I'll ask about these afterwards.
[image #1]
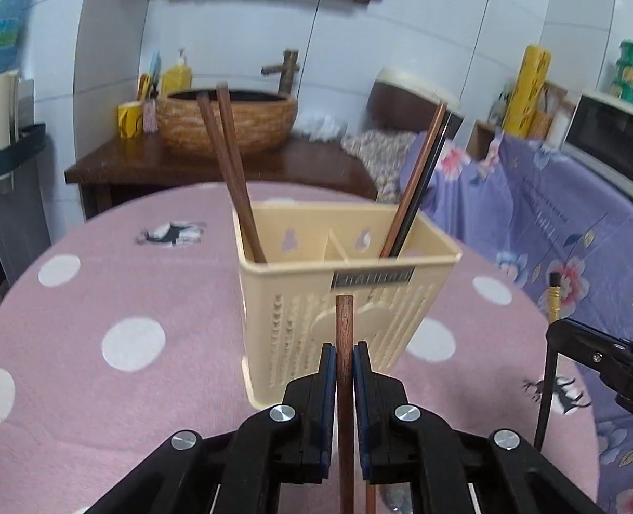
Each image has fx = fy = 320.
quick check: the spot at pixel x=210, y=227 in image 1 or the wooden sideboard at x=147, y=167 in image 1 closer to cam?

The spot at pixel x=210, y=227 in image 1

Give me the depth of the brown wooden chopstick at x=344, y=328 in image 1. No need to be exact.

12 centimeters

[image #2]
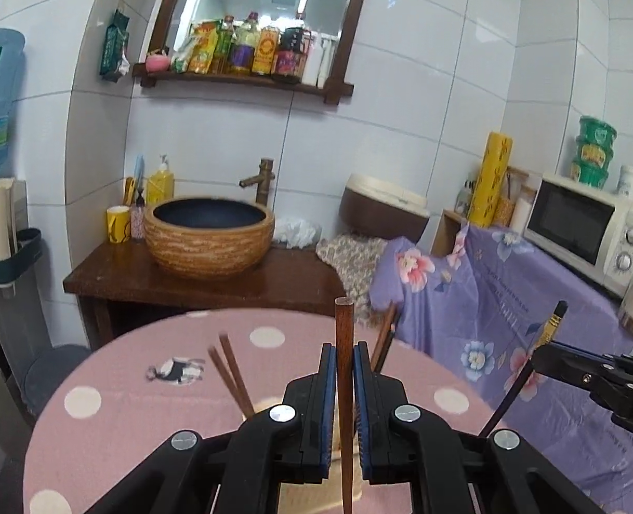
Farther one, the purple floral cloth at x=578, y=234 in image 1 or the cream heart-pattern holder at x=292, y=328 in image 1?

The purple floral cloth

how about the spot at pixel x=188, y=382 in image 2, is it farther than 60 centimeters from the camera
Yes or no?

No

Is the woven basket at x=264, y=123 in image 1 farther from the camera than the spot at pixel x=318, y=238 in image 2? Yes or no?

No

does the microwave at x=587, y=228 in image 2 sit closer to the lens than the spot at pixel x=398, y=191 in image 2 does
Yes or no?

Yes

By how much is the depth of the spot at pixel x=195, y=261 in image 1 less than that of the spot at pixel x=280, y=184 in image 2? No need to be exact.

73 centimeters

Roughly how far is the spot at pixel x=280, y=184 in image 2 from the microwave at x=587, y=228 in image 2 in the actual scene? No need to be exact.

101 centimeters

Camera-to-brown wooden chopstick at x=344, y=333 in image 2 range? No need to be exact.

12 centimeters

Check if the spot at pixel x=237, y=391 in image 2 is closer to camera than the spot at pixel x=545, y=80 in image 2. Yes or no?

Yes

